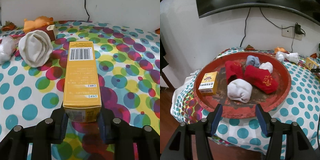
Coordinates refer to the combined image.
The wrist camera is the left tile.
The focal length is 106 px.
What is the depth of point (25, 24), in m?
0.219
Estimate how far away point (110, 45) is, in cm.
20.2
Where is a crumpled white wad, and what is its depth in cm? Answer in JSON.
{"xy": [4, 50], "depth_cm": 17.2}
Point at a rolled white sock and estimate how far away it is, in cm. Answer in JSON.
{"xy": [36, 48], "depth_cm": 15.4}
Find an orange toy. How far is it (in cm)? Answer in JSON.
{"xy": [38, 23], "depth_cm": 22.3}
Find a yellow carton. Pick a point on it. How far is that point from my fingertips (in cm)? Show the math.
Where the fingertips would meet: at (83, 103), depth ≈ 12.9 cm
Yellow carton: at (81, 77), depth ≈ 9.1 cm
Forward = object depth - fingertip depth = 9.1 - 12.9 = -3.8 cm
Right of the fingertips ≈ -0.2 cm
Down from the fingertips ≈ -3.3 cm
Distance = sqrt(forward^2 + right^2 + down^2) = sqrt((-3.8)^2 + (-0.2)^2 + (-3.3)^2) = 5.0 cm
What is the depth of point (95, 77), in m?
0.091
